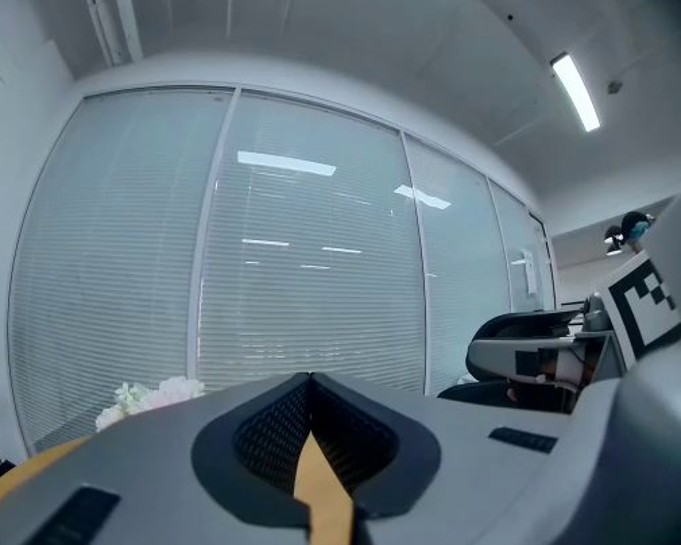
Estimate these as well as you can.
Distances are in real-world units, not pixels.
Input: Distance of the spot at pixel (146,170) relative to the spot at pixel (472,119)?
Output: About 318.5 cm
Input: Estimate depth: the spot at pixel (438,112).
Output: About 163.7 cm
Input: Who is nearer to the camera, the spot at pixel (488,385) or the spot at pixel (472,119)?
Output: The spot at pixel (488,385)
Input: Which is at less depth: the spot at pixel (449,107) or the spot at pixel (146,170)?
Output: The spot at pixel (146,170)
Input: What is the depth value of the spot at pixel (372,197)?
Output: About 105.8 cm
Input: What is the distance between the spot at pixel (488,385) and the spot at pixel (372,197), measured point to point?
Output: About 95.6 cm
